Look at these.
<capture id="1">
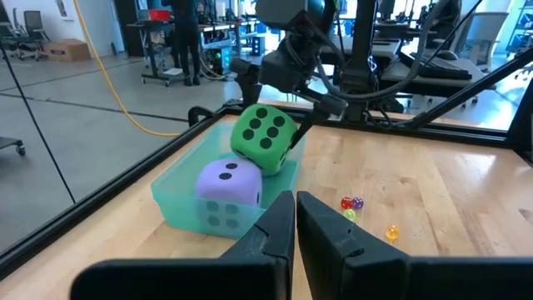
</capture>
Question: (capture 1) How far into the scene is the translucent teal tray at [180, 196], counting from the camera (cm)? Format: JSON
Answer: {"answer_cm": 33.5}

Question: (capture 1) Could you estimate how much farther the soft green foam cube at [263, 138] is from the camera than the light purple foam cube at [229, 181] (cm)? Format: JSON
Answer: {"answer_cm": 5.7}

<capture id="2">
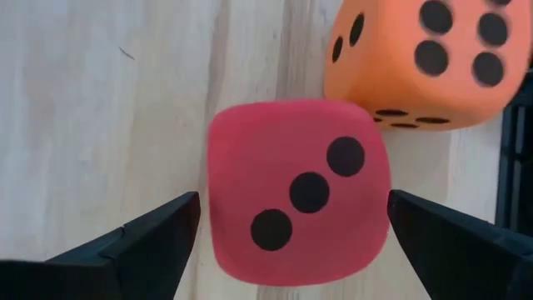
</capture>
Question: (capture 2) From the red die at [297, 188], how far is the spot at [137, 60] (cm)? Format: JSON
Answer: {"answer_cm": 14.5}

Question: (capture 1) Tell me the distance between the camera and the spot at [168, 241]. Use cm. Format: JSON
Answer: {"answer_cm": 35.7}

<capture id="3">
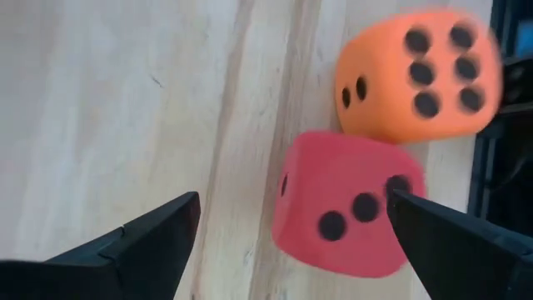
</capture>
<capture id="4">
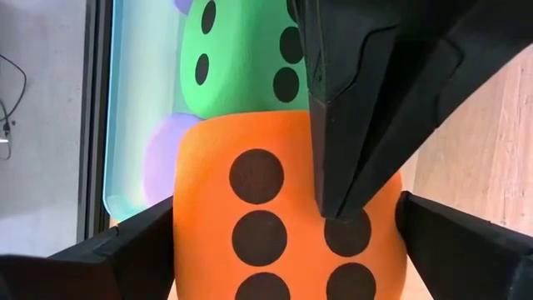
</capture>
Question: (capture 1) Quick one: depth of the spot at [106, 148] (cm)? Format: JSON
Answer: {"answer_cm": 225.6}

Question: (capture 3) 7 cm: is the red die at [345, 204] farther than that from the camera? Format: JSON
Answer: {"answer": true}

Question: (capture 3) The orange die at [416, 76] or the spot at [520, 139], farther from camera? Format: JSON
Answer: {"answer": "spot at [520, 139]"}

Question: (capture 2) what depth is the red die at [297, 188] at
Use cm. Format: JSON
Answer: {"answer_cm": 11.3}

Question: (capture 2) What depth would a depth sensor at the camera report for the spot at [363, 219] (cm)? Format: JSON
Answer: {"answer_cm": 11.7}

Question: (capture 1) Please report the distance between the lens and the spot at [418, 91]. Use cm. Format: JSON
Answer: {"answer_cm": 99.0}

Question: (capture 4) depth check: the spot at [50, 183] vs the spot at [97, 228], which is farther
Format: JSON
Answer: {"answer": "spot at [50, 183]"}

